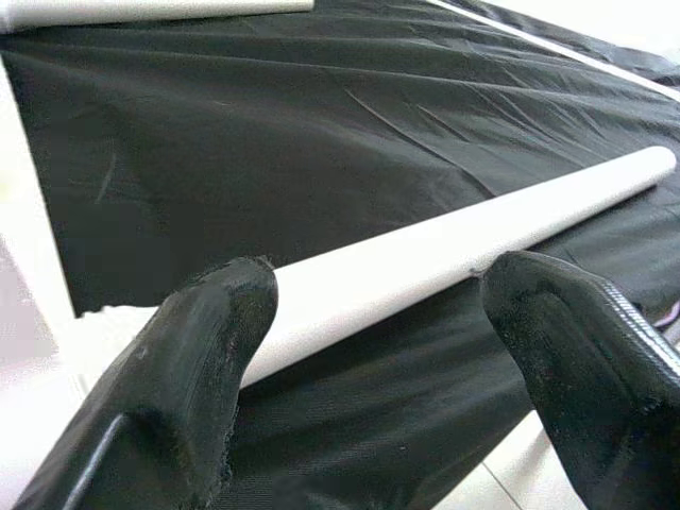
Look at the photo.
| the surface at (x=590, y=260) / the surface at (x=423, y=141) distance | 0.184 m |
| the surface at (x=133, y=367) range from camera | 0.061 m |
| the surface at (x=577, y=281) distance from lens | 0.073 m |
